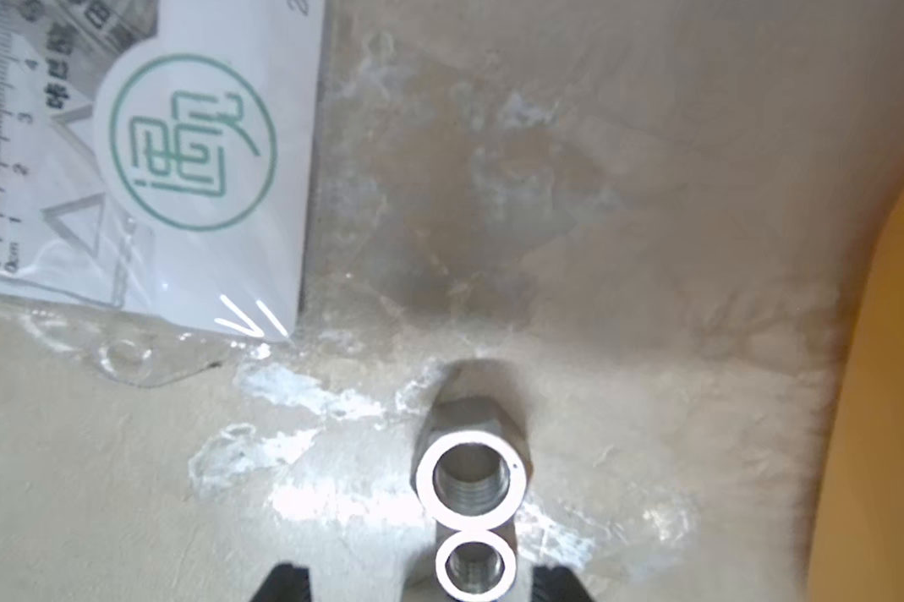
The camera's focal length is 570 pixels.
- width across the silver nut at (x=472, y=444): 1 inch
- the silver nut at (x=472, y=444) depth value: 5 inches
